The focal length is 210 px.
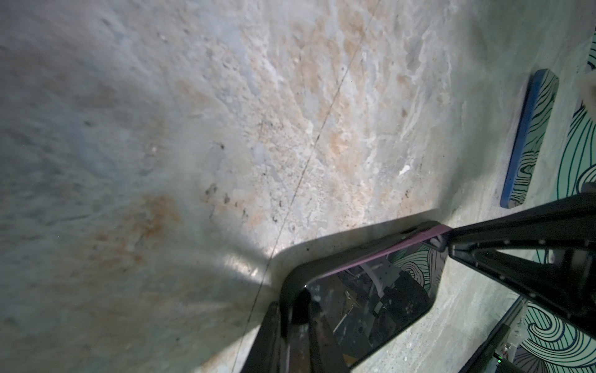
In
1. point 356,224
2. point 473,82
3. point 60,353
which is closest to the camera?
point 60,353

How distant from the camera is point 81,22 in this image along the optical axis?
51 millimetres

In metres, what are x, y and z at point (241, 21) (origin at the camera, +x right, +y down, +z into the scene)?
(-0.017, -0.053, 0.069)

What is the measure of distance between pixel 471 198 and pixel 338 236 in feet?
0.582

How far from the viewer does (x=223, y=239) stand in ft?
0.262

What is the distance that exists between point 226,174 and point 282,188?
0.024m

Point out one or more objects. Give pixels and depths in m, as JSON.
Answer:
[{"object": "black phone case", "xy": [290, 280], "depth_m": 0.097}]

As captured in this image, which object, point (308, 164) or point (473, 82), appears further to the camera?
point (473, 82)

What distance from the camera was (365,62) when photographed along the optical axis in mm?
101

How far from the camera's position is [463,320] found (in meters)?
0.266

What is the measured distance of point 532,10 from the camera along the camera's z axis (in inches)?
7.71

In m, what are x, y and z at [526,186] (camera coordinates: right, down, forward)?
(0.299, -0.007, 0.268)

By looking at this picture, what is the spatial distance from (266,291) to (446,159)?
16.1 centimetres

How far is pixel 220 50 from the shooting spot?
0.068m

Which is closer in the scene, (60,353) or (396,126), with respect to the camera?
(60,353)

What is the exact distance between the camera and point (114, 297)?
6.5cm

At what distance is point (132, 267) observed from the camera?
6.6 cm

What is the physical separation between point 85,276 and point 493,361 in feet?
1.713
